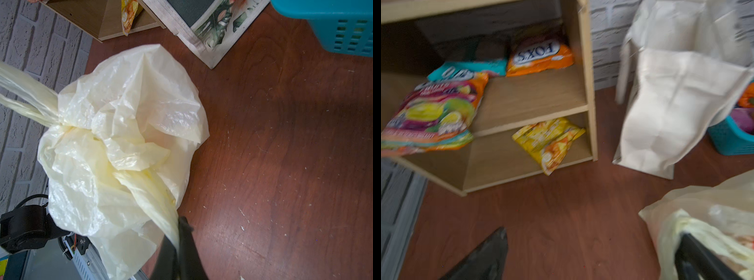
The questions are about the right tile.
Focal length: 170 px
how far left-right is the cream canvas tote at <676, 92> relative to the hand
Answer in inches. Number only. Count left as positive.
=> -5.0
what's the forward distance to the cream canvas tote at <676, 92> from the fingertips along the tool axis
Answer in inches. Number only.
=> 6.8
